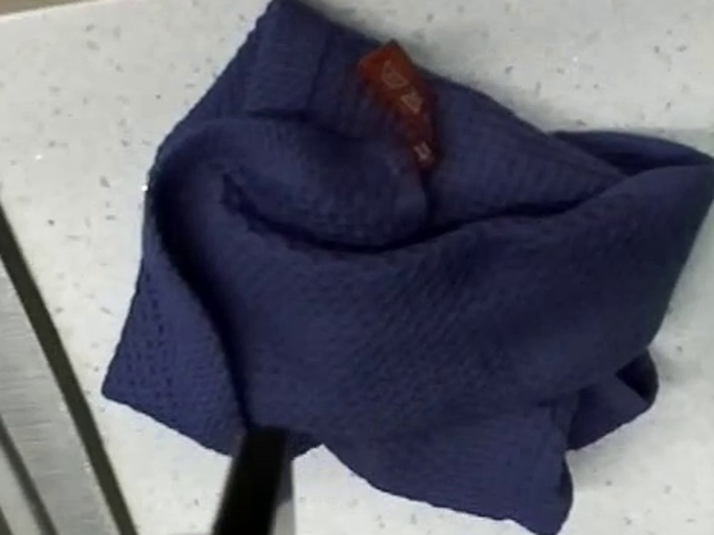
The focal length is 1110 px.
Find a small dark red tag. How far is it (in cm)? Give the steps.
Position in the image: (397, 86)
Edge pixels: (376, 51), (437, 147)
Apparent size = √((437 - 376)² + (147 - 51)²) = 114 px
Real size ≈ 3.3 cm
Depth = focal length × real size / apparent size = 1110 × 3.3 / 114 = 32.1 cm
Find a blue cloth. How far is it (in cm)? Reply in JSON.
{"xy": [397, 310], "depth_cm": 31.1}
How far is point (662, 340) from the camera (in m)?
0.38
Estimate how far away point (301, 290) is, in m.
0.31
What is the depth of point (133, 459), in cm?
41.0
